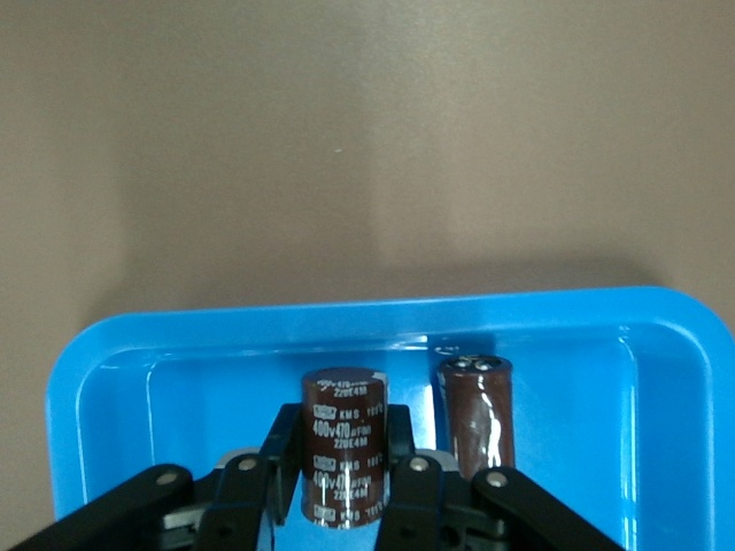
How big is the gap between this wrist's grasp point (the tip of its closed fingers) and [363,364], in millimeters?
40

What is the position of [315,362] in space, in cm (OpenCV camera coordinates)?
(-2.4, 3.6, 19.4)

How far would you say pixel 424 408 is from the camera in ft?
0.639

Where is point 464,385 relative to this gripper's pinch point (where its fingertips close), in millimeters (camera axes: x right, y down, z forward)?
(46, -22, 5)

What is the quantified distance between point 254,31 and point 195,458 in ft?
0.615

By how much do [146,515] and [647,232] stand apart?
0.683ft

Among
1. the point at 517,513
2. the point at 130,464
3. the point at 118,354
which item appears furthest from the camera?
the point at 130,464

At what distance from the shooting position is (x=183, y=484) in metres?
0.110

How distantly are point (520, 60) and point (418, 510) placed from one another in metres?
0.180

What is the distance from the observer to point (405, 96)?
18.9 centimetres

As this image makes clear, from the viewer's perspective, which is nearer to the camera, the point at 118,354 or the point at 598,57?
the point at 118,354

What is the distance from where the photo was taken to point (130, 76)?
0.619ft

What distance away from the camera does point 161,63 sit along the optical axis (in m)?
0.189

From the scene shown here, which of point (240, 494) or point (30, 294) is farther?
point (30, 294)

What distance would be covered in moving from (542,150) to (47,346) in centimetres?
23.3

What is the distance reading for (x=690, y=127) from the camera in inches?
7.48

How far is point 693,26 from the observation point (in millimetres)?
188

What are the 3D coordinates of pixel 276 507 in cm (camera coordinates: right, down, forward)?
(-2.7, 6.4, 12.4)

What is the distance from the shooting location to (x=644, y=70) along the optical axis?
0.619 feet

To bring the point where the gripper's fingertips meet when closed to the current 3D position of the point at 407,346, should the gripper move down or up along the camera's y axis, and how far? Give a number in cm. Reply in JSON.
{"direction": "up", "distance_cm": 3.4}

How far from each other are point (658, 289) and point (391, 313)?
98mm

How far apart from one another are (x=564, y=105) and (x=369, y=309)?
0.123 metres

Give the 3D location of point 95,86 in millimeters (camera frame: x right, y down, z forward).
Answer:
(-118, -83, 189)

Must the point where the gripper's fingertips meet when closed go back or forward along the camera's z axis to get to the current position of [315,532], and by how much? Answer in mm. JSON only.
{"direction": "forward", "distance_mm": 34}

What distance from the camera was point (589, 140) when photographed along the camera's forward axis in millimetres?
190

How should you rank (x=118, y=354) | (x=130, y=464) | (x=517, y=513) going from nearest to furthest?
(x=517, y=513) → (x=118, y=354) → (x=130, y=464)
